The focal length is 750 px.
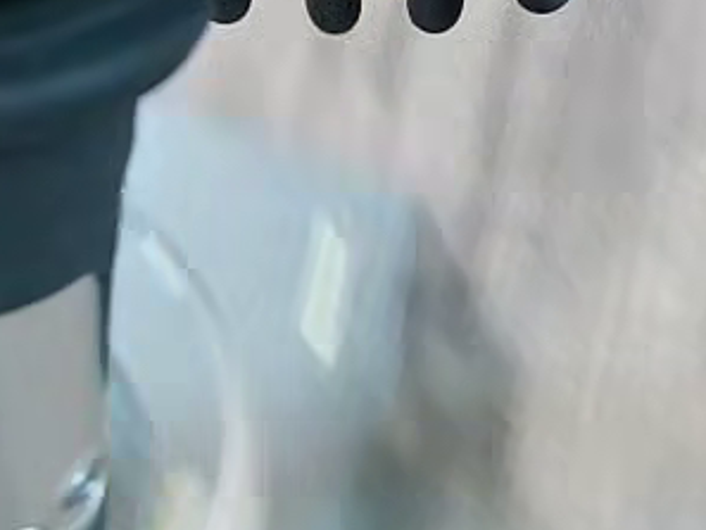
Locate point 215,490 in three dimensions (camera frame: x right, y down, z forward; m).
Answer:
(-0.084, 0.137, 0.481)

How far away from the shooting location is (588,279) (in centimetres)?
60.6

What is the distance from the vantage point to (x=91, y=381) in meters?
0.11

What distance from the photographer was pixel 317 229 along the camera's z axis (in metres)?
0.51

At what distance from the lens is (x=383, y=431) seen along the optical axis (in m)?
0.65

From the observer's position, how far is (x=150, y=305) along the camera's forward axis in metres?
0.41

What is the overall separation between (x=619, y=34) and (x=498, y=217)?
7.23 inches

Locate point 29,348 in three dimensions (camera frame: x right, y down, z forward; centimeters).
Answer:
(-3.8, 1.0, 9.2)

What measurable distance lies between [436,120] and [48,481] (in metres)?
0.61

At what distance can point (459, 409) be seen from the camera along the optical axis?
2.157 feet

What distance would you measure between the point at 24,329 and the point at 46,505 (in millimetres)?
40

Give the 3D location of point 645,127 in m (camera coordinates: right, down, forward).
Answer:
(0.236, -0.112, 0.589)

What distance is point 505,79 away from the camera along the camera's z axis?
0.65m

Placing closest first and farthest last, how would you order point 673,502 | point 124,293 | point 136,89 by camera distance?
1. point 136,89
2. point 124,293
3. point 673,502

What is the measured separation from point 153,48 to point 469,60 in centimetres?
64.2

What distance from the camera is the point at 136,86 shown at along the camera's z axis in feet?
0.20

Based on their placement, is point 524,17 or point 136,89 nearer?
point 136,89

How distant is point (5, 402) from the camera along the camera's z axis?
0.10 m

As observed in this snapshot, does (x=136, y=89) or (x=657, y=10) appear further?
(x=657, y=10)

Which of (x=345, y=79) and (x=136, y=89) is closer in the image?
(x=136, y=89)

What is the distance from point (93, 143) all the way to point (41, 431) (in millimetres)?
57

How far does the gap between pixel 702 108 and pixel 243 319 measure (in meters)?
0.39

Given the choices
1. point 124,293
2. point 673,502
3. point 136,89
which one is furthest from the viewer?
point 673,502
